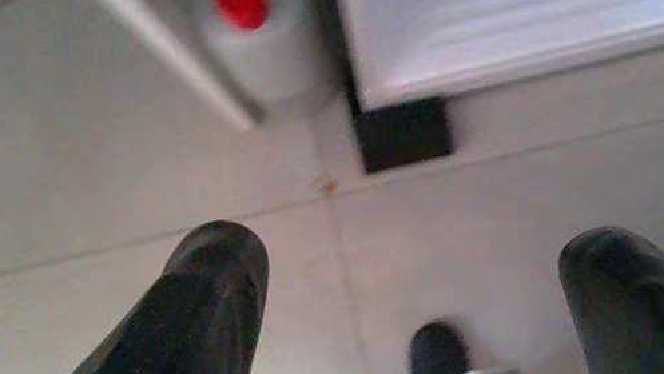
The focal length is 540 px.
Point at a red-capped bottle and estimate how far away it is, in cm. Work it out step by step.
Pixel: (242, 3)
Edges: (199, 31), (308, 0)
Size in the image = √((308 − 199)² + (31 − 0)²) = 113 px
Physical size ≈ 9.4 cm
Depth = focal length × physical size ÷ size in the image = 540 × 9.4 ÷ 113 = 44.9 cm
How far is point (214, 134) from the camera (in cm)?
66.7
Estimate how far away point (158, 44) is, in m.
0.42
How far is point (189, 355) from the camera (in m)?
0.06
